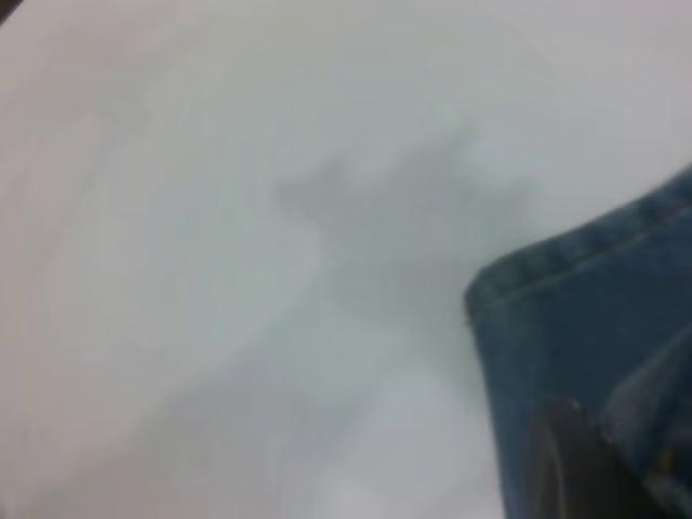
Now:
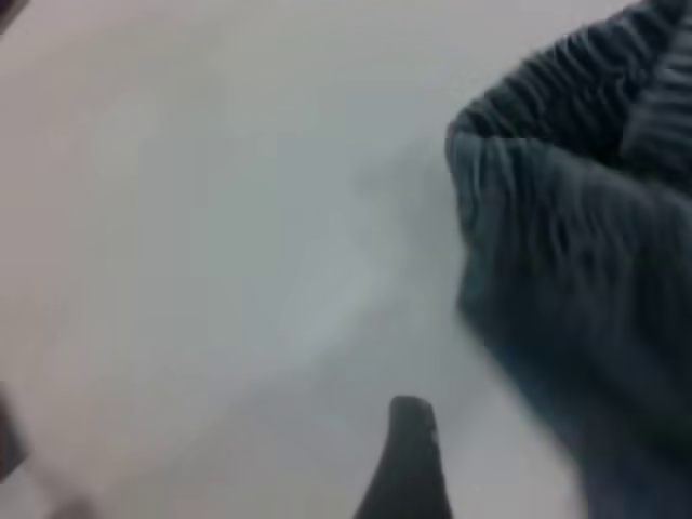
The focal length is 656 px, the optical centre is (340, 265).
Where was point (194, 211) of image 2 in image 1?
[133, 230]
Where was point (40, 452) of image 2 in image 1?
out of view
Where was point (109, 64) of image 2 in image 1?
[61, 96]
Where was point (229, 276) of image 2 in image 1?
[163, 289]
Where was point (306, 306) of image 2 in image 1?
[232, 314]
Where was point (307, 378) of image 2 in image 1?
[231, 381]
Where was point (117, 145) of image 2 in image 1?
[64, 170]
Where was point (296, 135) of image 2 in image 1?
[230, 159]
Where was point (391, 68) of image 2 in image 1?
[316, 100]
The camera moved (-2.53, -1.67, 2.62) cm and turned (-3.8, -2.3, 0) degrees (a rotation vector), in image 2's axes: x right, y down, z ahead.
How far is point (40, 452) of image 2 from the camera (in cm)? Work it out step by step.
Same point in image 1: out of view, so can't triangulate
Estimated depth: about 36.8 cm
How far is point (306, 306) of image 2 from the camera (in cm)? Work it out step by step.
Same point in image 1: (232, 314)
Lens distortion: small
Without the rotation = (232, 314) rotated by (3.8, 2.3, 0) degrees = (259, 270)
Shift in x = 259 - 306 = -47 px
Pixels from centre = 259 - 340 = -81 px
Depth = (focal length * move right - pixels from centre * move ahead) / shift = (656 * (-2.53) - (-81) * 2.62) / (-47) = (-1659.68 - (-212.22)) / (-47) = -1447.46 / (-47) = 30.8 cm
